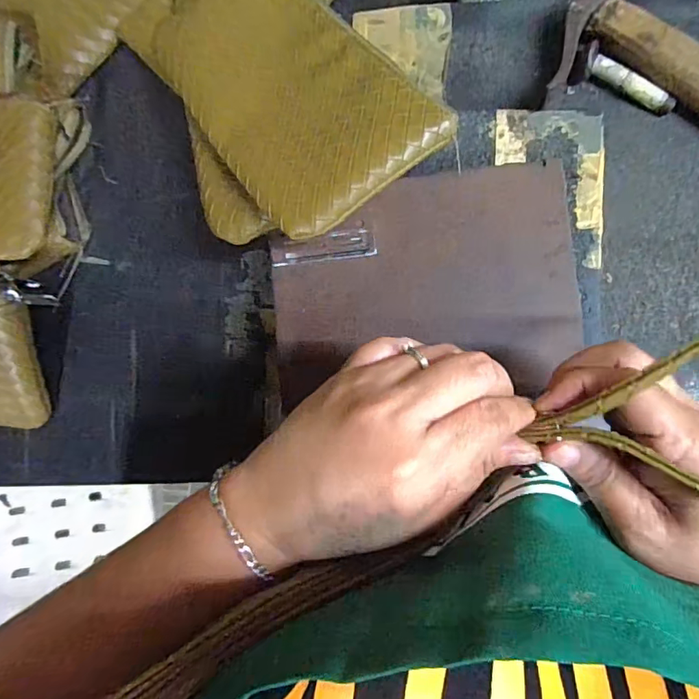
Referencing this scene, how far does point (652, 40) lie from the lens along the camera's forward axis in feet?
0.98

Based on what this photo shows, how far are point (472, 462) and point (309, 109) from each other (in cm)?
22.8

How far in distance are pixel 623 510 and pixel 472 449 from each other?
2.83 inches

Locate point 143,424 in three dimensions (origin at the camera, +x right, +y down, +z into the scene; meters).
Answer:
(-0.159, 0.059, 0.402)

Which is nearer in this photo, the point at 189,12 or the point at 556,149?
the point at 556,149

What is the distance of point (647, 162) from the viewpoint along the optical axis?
12.49 inches

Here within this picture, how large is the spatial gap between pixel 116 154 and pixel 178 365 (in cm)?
18.1

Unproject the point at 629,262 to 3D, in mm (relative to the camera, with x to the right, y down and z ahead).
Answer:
(189, -59, 316)

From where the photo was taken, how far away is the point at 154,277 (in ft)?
1.34

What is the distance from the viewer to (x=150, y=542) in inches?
8.40

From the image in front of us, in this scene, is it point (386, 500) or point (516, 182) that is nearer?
point (386, 500)

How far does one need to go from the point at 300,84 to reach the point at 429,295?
148mm

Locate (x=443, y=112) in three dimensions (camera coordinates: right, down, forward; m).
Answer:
(0.051, -0.126, 0.260)

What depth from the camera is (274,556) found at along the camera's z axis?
0.622 feet

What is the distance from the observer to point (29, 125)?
1.186 ft

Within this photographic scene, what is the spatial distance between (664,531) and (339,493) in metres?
0.12

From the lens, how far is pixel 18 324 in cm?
36.6

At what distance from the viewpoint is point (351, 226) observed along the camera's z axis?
0.969 feet

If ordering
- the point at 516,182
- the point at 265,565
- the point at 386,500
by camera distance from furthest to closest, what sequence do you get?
1. the point at 516,182
2. the point at 265,565
3. the point at 386,500

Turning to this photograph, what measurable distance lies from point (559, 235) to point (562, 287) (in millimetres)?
30

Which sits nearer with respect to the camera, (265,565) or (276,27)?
(265,565)

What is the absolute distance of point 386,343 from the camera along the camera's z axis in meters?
0.20

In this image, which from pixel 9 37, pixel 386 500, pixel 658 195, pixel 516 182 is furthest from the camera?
pixel 9 37
